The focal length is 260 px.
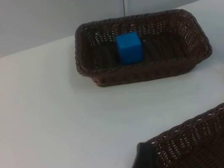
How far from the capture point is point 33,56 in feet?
2.327

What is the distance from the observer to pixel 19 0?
25.14 inches

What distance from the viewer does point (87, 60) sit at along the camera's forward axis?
0.604 meters

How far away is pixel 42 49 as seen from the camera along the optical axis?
2.380 ft

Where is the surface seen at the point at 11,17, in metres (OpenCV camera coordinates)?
(-0.245, -0.164, 0.658)

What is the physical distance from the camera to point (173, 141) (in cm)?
43.3

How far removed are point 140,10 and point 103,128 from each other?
42.0 cm

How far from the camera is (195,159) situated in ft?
1.463

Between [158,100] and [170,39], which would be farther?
[170,39]

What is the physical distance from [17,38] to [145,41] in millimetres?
333

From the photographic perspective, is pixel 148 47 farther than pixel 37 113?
Yes

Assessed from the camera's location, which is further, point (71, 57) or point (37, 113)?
point (71, 57)

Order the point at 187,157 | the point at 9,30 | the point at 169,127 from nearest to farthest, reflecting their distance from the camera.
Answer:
the point at 187,157, the point at 169,127, the point at 9,30

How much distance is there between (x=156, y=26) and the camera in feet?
2.196

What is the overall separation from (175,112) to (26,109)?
324 mm

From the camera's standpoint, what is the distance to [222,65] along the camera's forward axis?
1.984 ft

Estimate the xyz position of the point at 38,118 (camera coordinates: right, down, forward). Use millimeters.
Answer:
(-156, 74, 562)

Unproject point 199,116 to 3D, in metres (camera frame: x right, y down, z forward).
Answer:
(0.152, 0.056, 0.446)

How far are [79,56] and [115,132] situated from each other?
0.615 feet

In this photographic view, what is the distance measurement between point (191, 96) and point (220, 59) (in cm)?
14.1

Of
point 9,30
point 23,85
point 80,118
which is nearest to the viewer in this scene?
point 80,118

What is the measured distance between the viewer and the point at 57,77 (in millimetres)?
641

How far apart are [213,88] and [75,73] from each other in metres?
0.323
